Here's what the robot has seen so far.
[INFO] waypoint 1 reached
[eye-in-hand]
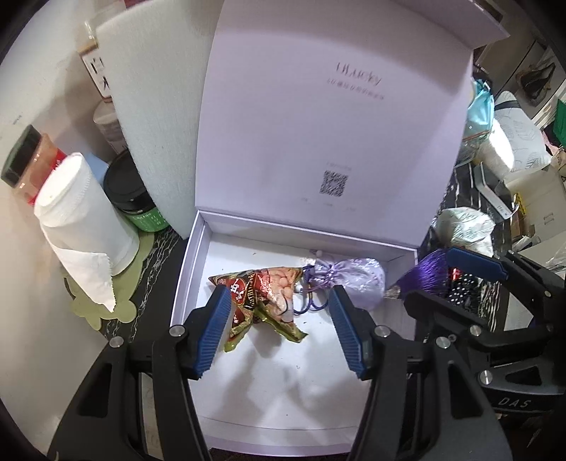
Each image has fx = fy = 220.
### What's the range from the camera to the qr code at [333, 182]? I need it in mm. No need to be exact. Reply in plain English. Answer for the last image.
Looks like 160 millimeters.

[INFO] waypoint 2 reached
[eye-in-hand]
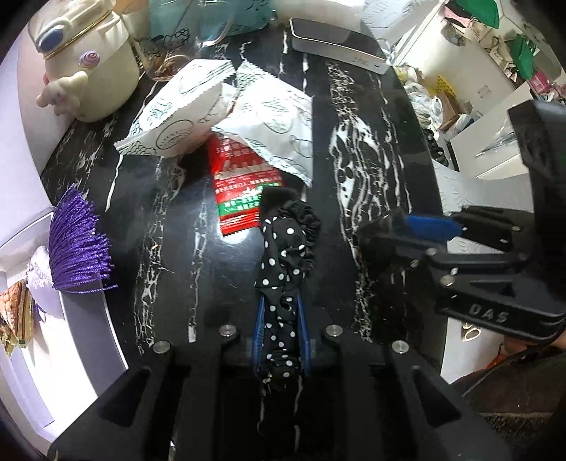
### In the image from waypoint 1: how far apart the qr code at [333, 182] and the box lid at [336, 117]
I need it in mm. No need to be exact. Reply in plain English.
It comes to 50 millimeters.

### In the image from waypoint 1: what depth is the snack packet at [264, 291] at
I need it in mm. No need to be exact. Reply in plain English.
That's 163 millimeters.

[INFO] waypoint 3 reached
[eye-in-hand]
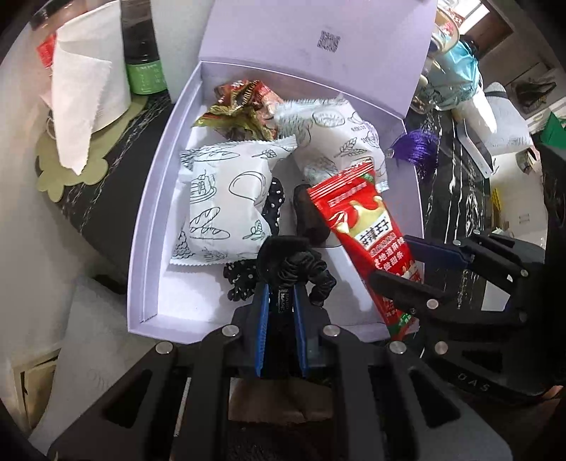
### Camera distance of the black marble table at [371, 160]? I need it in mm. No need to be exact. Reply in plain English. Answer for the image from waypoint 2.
That's 208 millimeters.

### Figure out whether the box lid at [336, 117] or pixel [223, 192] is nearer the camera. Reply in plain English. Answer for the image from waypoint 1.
Closer: the box lid at [336, 117]

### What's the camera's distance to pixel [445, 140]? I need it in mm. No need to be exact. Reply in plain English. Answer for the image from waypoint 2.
About 1418 millimeters from the camera.

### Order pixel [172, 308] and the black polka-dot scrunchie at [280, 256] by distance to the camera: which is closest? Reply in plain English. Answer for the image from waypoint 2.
The black polka-dot scrunchie at [280, 256].

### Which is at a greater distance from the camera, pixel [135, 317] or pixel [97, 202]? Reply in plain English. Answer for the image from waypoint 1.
pixel [135, 317]

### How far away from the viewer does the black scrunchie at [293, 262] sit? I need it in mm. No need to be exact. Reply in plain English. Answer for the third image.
It's 113 millimeters away.

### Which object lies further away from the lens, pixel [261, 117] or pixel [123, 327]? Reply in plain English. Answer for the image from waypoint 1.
Farther: pixel [123, 327]

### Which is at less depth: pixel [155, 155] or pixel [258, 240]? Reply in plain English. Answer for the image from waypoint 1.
The closer one is pixel [155, 155].

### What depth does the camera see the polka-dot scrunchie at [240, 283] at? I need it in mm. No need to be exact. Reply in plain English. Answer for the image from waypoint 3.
151 millimeters, roughly.

